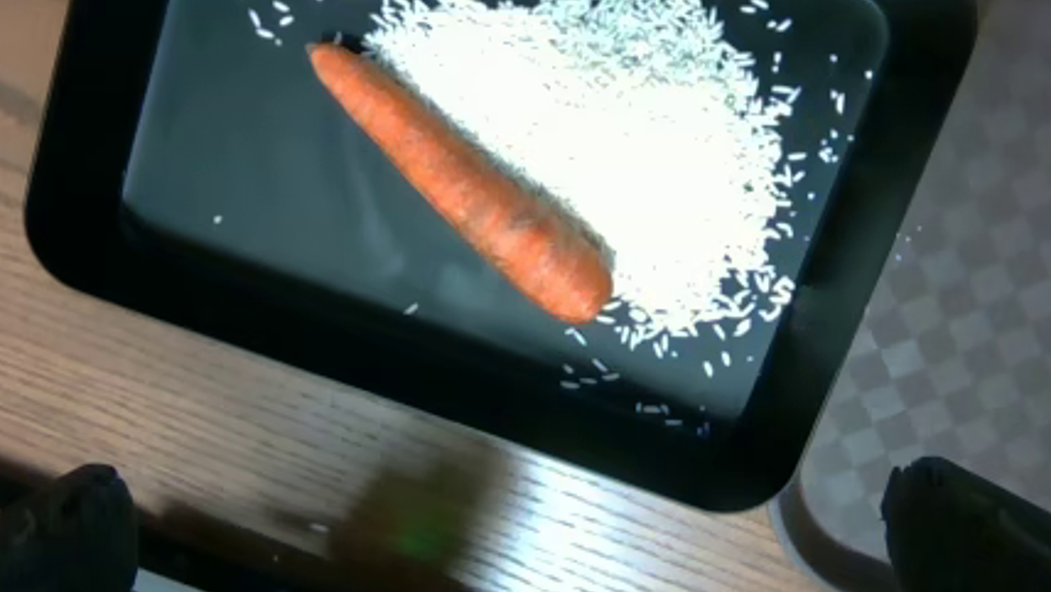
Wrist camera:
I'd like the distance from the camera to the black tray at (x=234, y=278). Depth: 0.303 meters.
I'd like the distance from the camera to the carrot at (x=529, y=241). Depth: 0.263 meters.
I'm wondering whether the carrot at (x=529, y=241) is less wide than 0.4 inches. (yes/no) No
